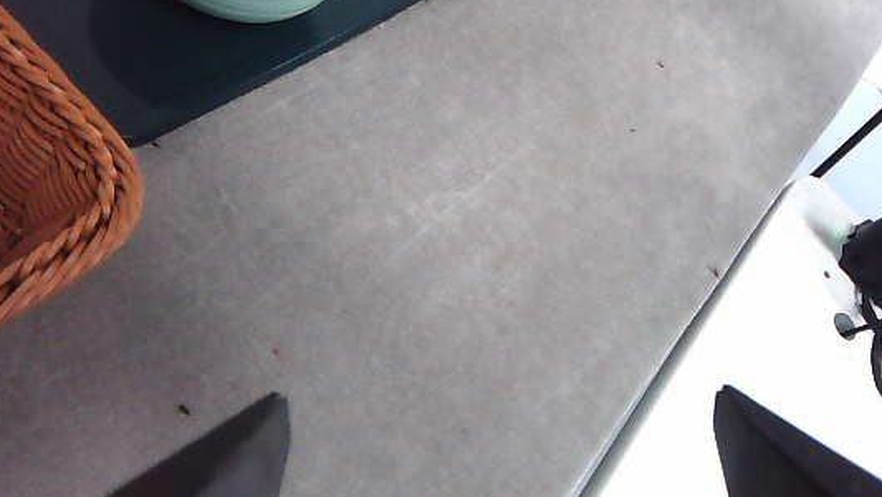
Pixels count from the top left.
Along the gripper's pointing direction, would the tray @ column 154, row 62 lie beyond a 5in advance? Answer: yes
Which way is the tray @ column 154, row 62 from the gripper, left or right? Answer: Pretty sure it's left.
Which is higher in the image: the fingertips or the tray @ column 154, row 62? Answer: In the image, the tray @ column 154, row 62 appears higher than the fingertips.
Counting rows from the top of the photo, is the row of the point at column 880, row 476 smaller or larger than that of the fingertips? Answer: The row number is larger for the point at column 880, row 476.
